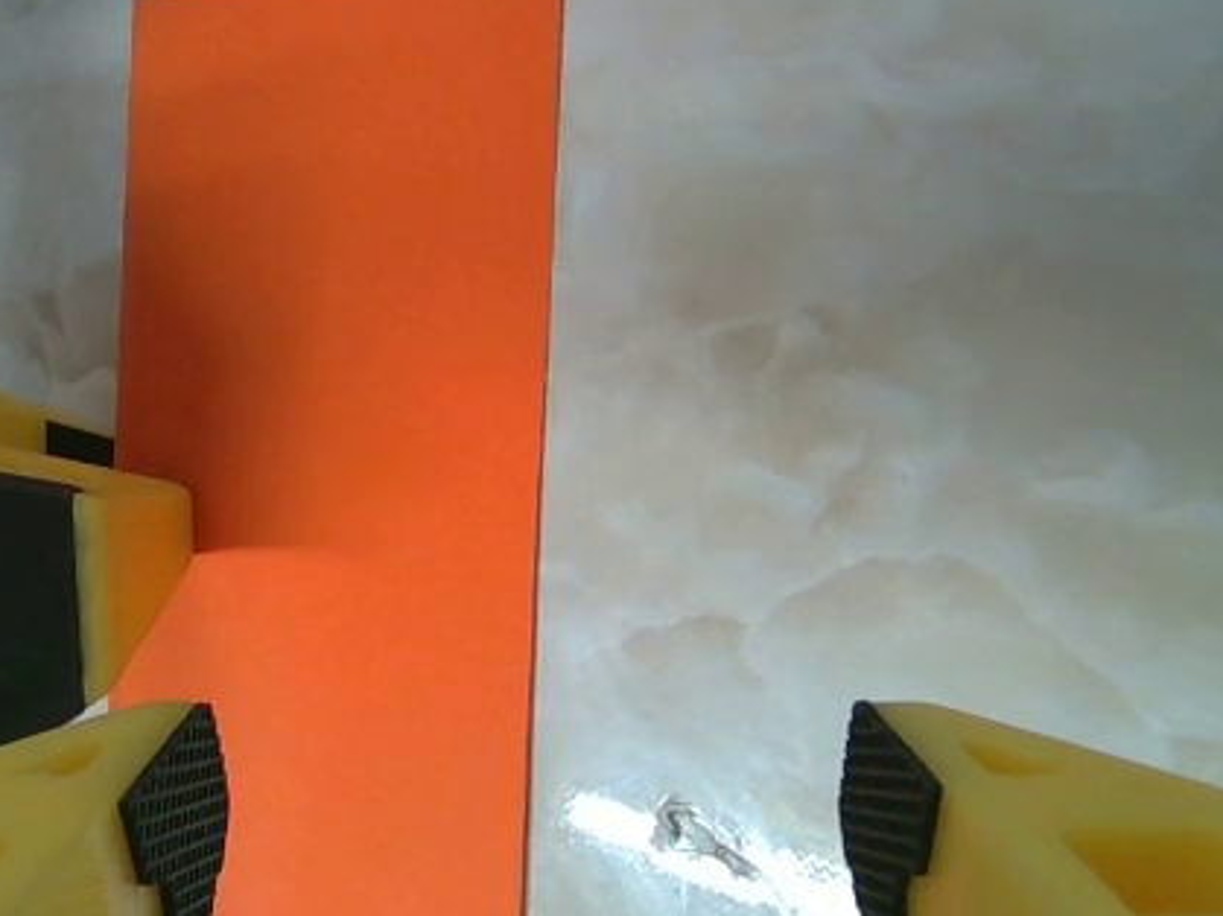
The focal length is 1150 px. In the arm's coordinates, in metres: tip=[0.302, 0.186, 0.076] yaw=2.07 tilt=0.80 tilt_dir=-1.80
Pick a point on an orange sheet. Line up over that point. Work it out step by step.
Orange sheet: pixel (342, 144)
Going straight down, the gripper lands at: (852, 620)
Offset right in the picture: about -0.089 m
Offset up in the picture: about 0.073 m
Picture right, in the arm's axes = (cos(yaw), sin(yaw)) = (cos(2.07), sin(2.07)) = (-0.479, 0.878)
Picture up, in the arm's axes = (-sin(yaw), cos(yaw)) = (-0.878, -0.479)
Move = offset right * picture right + offset up * picture up = -0.089 * (-0.479, 0.878) + 0.073 * (-0.878, -0.479) = (-0.021, -0.113) m
Target = tip + move = (0.302, 0.186) + (-0.021, -0.113) = (0.281, 0.073) m
Distance to move = sqrt((-0.021)^2 + (-0.113)^2) = 0.115 m
Lined up already (within 0.02 m)? 0.115 >= 0.02, so no
